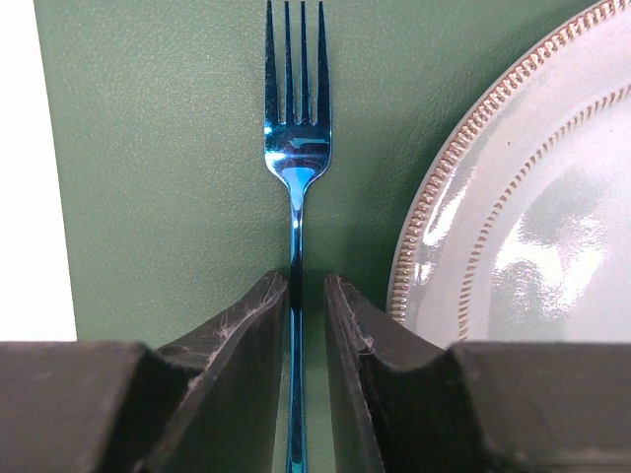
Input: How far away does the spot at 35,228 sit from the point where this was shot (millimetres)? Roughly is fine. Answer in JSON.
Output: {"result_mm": 148}
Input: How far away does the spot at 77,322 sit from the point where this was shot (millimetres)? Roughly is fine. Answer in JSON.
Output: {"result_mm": 156}
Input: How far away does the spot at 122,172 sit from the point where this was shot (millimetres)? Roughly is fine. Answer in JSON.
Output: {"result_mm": 143}
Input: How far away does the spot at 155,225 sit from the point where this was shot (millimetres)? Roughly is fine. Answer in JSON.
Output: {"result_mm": 148}
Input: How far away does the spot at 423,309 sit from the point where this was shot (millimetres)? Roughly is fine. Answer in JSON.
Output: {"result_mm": 136}
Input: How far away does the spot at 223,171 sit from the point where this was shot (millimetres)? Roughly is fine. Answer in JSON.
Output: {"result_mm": 143}
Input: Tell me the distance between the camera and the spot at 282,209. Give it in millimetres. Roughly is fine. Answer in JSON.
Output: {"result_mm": 146}
